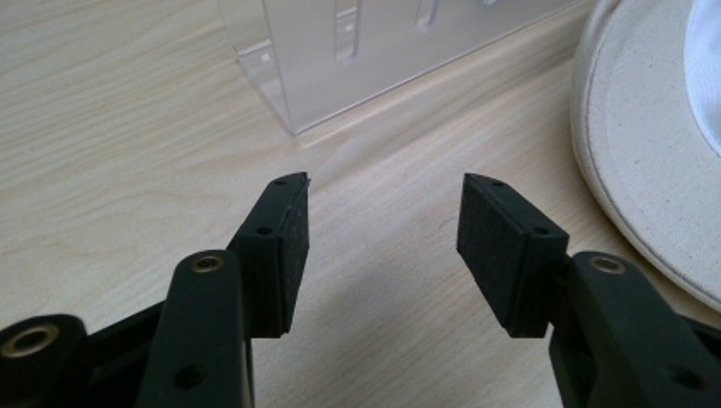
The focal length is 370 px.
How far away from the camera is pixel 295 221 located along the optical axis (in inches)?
3.46

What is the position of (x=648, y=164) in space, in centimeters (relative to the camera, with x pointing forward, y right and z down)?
(13.8, 10.9, -1.5)

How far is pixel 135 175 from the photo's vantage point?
15.2cm

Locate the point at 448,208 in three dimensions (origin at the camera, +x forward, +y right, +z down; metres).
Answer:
(0.144, 0.035, 0.002)

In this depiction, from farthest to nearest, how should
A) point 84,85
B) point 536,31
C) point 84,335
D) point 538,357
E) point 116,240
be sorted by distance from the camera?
point 536,31 → point 84,85 → point 116,240 → point 538,357 → point 84,335

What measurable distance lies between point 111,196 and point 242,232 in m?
0.103

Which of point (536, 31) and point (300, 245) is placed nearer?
point (300, 245)

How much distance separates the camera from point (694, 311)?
12.7 centimetres

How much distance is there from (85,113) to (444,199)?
0.168 metres

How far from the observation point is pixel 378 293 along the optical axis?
0.127 m

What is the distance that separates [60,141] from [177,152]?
2.11 inches

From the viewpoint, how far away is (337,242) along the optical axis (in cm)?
13.7

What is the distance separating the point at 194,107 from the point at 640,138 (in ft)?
0.616

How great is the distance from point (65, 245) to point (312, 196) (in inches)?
3.66

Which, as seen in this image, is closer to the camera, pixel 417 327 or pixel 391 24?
pixel 417 327

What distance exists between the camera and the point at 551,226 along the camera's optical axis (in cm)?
7.7

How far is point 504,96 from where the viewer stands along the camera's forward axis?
176 mm

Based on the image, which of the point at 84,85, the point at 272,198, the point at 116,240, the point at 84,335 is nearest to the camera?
the point at 84,335

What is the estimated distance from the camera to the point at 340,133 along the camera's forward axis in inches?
6.44

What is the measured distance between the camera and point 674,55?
0.463ft

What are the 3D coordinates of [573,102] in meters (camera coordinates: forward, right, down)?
(0.144, 0.085, -0.040)

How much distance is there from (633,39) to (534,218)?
11.3 centimetres

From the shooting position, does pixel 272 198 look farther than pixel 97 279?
No
